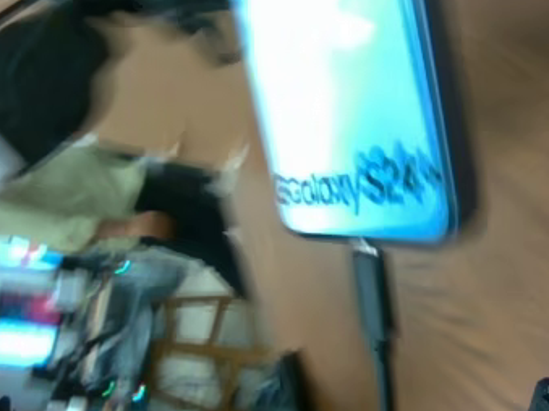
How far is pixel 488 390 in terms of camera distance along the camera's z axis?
1.045 feet

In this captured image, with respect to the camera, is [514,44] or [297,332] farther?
[297,332]

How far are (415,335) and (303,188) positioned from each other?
11.52 inches

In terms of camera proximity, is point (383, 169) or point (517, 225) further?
point (517, 225)

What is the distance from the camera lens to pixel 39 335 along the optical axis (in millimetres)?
2964

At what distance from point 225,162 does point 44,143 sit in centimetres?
60.2

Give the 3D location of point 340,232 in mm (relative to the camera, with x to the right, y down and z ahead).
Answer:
(15, 6, 120)

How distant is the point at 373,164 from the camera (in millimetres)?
104

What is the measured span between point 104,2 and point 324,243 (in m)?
0.399

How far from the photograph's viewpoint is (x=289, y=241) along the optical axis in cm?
62.3

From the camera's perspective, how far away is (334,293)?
504 millimetres

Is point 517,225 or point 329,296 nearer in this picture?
point 517,225

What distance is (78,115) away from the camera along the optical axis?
252 millimetres

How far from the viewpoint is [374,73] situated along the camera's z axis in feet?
0.323

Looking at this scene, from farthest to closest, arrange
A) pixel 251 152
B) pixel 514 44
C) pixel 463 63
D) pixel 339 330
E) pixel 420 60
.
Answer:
pixel 251 152
pixel 339 330
pixel 463 63
pixel 514 44
pixel 420 60

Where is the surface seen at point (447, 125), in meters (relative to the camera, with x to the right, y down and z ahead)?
(0.029, -0.013, 0.089)

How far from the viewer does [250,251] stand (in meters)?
0.731

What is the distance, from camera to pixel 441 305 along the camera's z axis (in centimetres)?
37.0

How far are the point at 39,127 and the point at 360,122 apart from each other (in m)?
0.196

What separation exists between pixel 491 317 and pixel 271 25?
267mm

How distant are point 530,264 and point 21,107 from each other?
0.942 ft

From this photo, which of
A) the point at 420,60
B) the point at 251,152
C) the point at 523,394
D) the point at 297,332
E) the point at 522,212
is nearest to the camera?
the point at 420,60

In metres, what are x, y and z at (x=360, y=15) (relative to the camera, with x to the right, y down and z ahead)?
(0.016, -0.036, 0.099)
